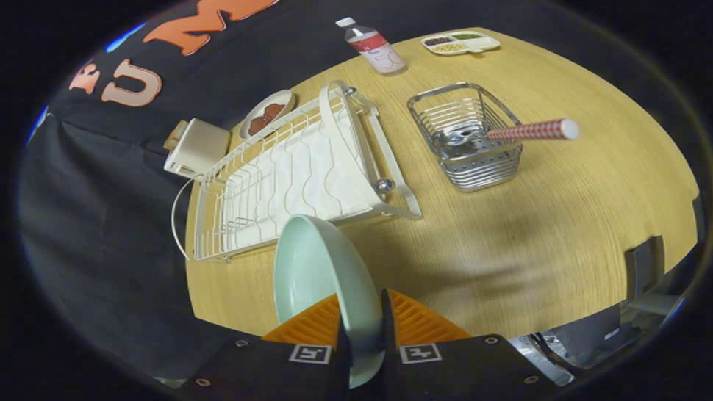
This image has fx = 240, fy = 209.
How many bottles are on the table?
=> Just one.
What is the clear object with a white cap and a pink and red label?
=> It is a plastic bottle.
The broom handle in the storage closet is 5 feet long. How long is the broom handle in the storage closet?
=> The broom handle is 5 feet long.
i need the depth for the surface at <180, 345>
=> about 621mm
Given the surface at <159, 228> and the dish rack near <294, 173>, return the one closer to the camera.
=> the dish rack near <294, 173>
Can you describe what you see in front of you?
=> A gripper holds a light green bowl by a wooden table with a white dish rack, a metal wire basket, a bottle and some dishes on it, against a dark curtain with orange letters.
